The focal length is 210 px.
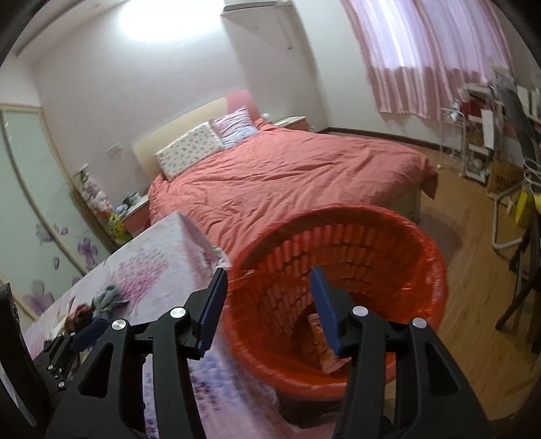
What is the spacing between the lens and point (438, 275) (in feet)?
0.52

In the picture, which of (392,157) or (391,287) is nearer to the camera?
(391,287)

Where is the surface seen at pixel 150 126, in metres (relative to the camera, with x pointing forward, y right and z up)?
(1.795, -1.289, 1.010)

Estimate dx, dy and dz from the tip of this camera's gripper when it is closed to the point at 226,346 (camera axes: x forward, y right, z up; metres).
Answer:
(0.060, -0.049, -0.098)

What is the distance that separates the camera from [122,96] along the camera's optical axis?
148.6 centimetres

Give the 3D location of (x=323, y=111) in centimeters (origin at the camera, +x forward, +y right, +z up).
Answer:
(274.3, 78.1, 163.3)

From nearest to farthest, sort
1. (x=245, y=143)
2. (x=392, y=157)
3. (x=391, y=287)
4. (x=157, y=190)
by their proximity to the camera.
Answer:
(x=391, y=287) → (x=392, y=157) → (x=157, y=190) → (x=245, y=143)

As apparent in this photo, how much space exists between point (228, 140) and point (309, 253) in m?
1.94

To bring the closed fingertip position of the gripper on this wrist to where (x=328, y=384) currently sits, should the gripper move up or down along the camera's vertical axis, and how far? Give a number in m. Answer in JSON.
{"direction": "down", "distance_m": 0.103}

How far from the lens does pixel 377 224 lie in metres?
0.27

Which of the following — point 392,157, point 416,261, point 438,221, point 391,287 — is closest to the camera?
point 416,261

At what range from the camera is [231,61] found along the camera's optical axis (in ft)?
6.25

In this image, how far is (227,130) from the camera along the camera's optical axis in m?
2.03

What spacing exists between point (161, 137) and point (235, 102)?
91.4 centimetres

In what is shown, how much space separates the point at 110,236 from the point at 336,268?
2507 millimetres

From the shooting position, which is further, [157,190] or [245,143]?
[245,143]

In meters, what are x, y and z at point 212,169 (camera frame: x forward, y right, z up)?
(1.657, -0.492, 0.431)

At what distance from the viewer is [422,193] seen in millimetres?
1225

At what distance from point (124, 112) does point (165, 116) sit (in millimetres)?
492

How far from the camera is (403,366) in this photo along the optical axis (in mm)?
54

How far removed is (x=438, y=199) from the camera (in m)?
1.11

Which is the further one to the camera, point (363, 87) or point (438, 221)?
point (363, 87)

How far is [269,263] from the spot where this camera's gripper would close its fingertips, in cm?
19.5

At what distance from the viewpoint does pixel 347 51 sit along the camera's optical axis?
1.76 metres

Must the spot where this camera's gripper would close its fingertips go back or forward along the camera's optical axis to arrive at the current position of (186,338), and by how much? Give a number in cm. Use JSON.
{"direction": "back", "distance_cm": 6.3}

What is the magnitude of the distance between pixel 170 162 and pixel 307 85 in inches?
82.98

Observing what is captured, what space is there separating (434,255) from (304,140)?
1.39m
